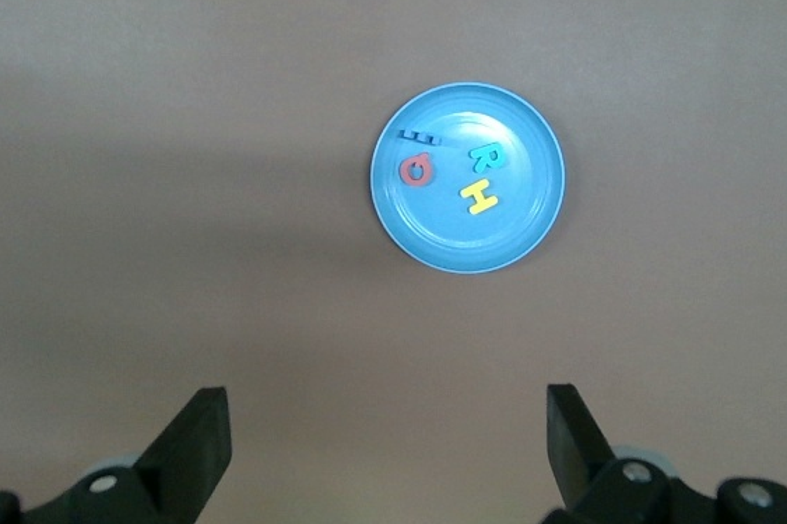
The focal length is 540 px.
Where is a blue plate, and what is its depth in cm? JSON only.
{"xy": [467, 173], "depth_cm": 56.8}
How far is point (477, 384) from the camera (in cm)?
61.5
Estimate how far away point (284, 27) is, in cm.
56.5
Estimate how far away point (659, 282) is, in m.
0.579
